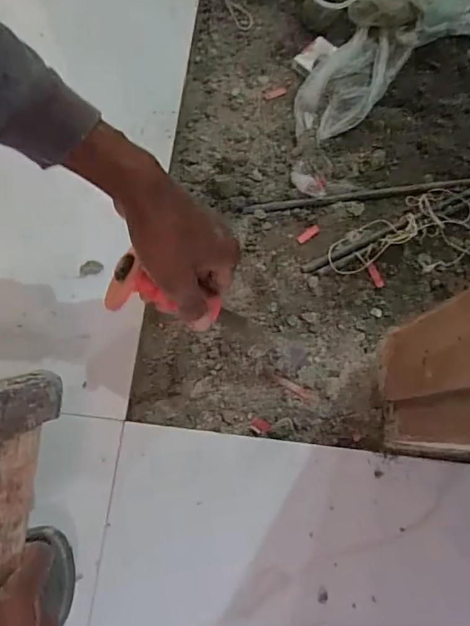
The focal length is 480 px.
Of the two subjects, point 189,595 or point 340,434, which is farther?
point 340,434

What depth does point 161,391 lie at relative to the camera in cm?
52.0

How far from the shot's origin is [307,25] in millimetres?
621

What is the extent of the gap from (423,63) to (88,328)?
54.2cm

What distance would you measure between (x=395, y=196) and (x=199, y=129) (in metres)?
0.257

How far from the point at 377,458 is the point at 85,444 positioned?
0.958 feet

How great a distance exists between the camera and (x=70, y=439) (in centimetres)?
47.8

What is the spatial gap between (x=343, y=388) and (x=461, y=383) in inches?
8.45

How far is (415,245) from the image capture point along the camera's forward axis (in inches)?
22.31

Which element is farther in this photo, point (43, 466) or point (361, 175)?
point (361, 175)

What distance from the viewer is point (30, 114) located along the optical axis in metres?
0.289

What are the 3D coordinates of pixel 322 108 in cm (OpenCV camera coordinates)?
(11.0, -25.8, 59.3)

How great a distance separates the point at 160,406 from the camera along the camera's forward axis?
514 mm

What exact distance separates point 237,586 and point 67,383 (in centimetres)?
25.6

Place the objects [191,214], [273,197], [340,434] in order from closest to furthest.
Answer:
[191,214] → [340,434] → [273,197]

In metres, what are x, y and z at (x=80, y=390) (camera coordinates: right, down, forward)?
(-0.159, 0.079, 0.493)

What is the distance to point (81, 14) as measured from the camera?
0.596 meters

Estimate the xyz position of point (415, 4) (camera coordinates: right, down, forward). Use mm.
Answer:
(227, -389, 588)

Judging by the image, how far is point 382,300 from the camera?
0.564 m

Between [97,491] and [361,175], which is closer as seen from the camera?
[97,491]

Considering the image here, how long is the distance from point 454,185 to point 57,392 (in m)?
0.516

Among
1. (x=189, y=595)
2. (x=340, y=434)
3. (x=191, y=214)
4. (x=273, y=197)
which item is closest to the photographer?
(x=191, y=214)

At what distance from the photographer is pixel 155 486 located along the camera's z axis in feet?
1.555
